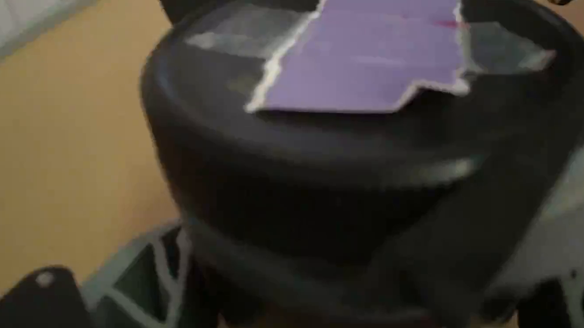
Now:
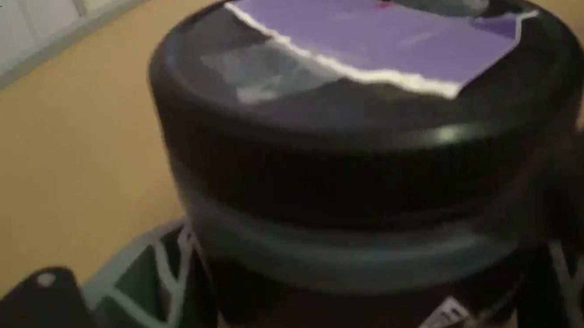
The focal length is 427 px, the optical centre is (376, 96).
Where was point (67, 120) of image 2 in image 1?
[65, 88]
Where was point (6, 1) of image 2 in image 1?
out of view
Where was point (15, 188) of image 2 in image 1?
[17, 151]
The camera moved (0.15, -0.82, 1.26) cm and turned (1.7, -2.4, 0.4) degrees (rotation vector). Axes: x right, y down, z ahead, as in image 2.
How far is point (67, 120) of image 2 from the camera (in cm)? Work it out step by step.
In image 1: (65, 88)
Lens distortion: too large to triangulate
Depth ≈ 18.1 cm
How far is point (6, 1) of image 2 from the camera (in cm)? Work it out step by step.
In image 1: out of view, so can't triangulate
Depth ≈ 83.6 cm
